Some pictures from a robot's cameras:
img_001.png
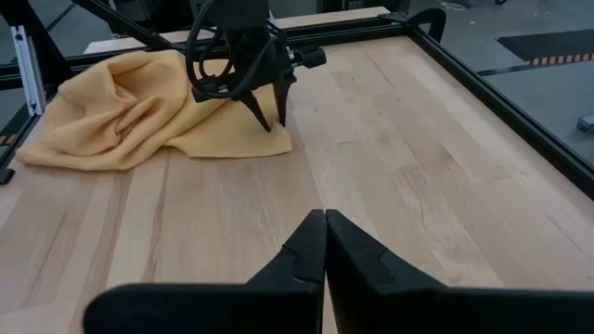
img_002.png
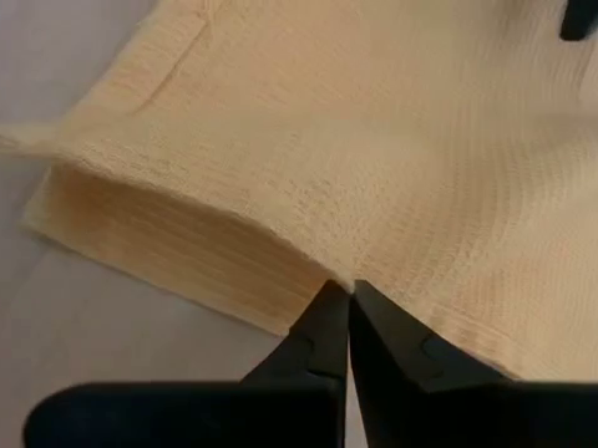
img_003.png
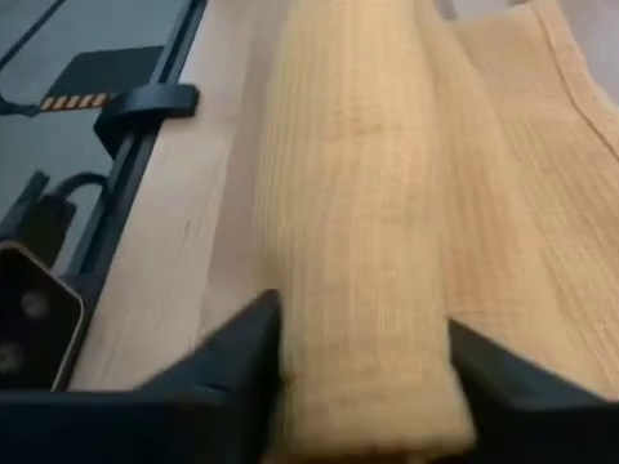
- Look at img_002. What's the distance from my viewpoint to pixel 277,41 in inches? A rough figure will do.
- 6 in
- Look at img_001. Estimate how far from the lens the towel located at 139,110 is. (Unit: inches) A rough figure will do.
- 17 in
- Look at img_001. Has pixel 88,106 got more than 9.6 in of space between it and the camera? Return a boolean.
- true
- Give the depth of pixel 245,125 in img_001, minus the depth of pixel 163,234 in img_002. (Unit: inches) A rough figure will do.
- 13 in
